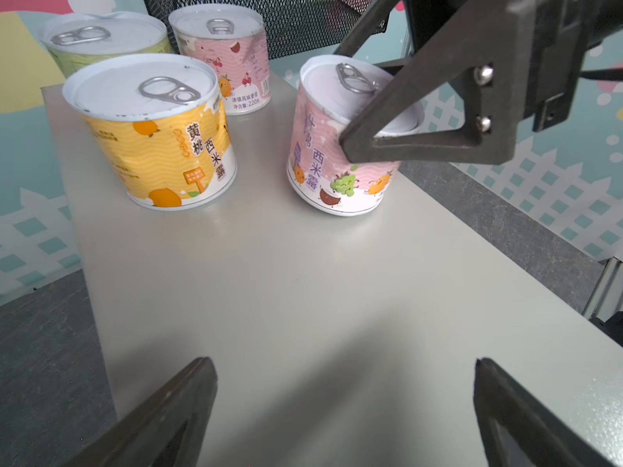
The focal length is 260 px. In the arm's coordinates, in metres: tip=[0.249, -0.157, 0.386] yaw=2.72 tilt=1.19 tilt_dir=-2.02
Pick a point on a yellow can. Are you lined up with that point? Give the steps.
Yellow can: at (148, 101)
Where the gripper would land, going straight down: (335, 394)
Gap right in the image ≈ -0.104 m
Gap up in the image ≈ 0.114 m
Image right, in the arm's axes = (cos(yaw), sin(yaw)) = (cos(2.72), sin(2.72)) = (-0.912, 0.409)
Image up, in the arm's axes = (-sin(yaw), cos(yaw)) = (-0.409, -0.912)
Move = gap right × image right + gap up × image up = -0.104 × (-0.912, 0.409) + 0.114 × (-0.409, -0.912) = (0.048, -0.147) m
Target = tip + move = (0.249, -0.157) + (0.048, -0.147) = (0.297, -0.304) m
Length of the move = √(0.048² + (-0.147)²) = 0.155 m
Lined up (within 0.02 m)? 0.155 ≥ 0.02, so no
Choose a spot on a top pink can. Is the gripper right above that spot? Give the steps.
Top pink can: at (219, 31)
Where the gripper would land, going straight down: (335, 394)
Gap right in the image ≈ -0.100 m
Gap up in the image ≈ 0.223 m
Image right, in the arm's axes = (cos(yaw), sin(yaw)) = (cos(2.72), sin(2.72)) = (-0.912, 0.409)
Image up, in the arm's axes = (-sin(yaw), cos(yaw)) = (-0.409, -0.912)
Move = gap right × image right + gap up × image up = -0.100 × (-0.912, 0.409) + 0.223 × (-0.409, -0.912) = (0.000, -0.244) m
Target = tip + move = (0.249, -0.157) + (0.000, -0.244) = (0.249, -0.401) m
Length of the move = √(0.000² + (-0.244)²) = 0.244 m
Lined up (within 0.02 m)? 0.244 ≥ 0.02, so no
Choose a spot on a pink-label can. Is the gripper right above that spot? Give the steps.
Pink-label can: at (343, 188)
Where the gripper would land, going straight down: (335, 394)
Gap right in the image ≈ 0.002 m
Gap up in the image ≈ 0.093 m
Image right, in the arm's axes = (cos(yaw), sin(yaw)) = (cos(2.72), sin(2.72)) = (-0.912, 0.409)
Image up, in the arm's axes = (-sin(yaw), cos(yaw)) = (-0.409, -0.912)
Move = gap right × image right + gap up × image up = 0.002 × (-0.912, 0.409) + 0.093 × (-0.409, -0.912) = (-0.040, -0.084) m
Target = tip + move = (0.249, -0.157) + (-0.040, -0.084) = (0.209, -0.241) m
Length of the move = √((-0.040)² + (-0.084)²) = 0.093 m
Lined up (within 0.02 m)? 0.093 ≥ 0.02, so no
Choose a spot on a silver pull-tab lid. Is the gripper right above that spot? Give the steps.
Silver pull-tab lid: at (92, 33)
Where the gripper would land, going straight down: (335, 394)
Gap right in the image ≈ -0.175 m
Gap up in the image ≈ 0.190 m
Image right, in the arm's axes = (cos(yaw), sin(yaw)) = (cos(2.72), sin(2.72)) = (-0.912, 0.409)
Image up, in the arm's axes = (-sin(yaw), cos(yaw)) = (-0.409, -0.912)
Move = gap right × image right + gap up × image up = -0.175 × (-0.912, 0.409) + 0.190 × (-0.409, -0.912) = (0.082, -0.245) m
Target = tip + move = (0.249, -0.157) + (0.082, -0.245) = (0.331, -0.402) m
Length of the move = √(0.082² + (-0.245)²) = 0.258 m
Lined up (within 0.02 m)? 0.258 ≥ 0.02, so no
